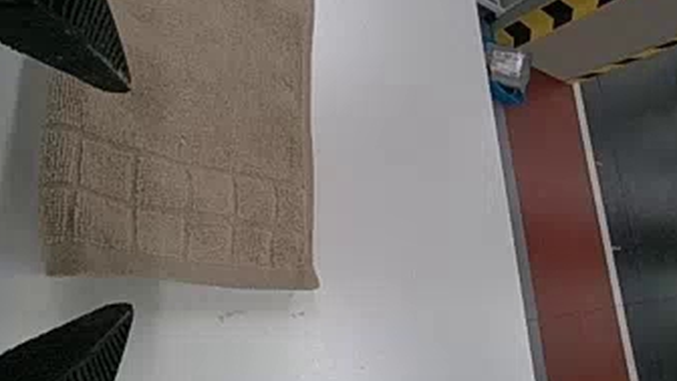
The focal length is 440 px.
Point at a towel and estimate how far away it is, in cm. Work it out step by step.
Pixel: (176, 178)
Edge pixels: (47, 122), (309, 122)
Size in the image = 309 - 47 = 262 px
Actual size ~ 16.9 cm
Depth = focal length * actual size / size in the image = 440 * 16.9 / 262 = 28.4 cm
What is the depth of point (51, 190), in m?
0.22
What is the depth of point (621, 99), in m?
3.25
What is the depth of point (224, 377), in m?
0.25
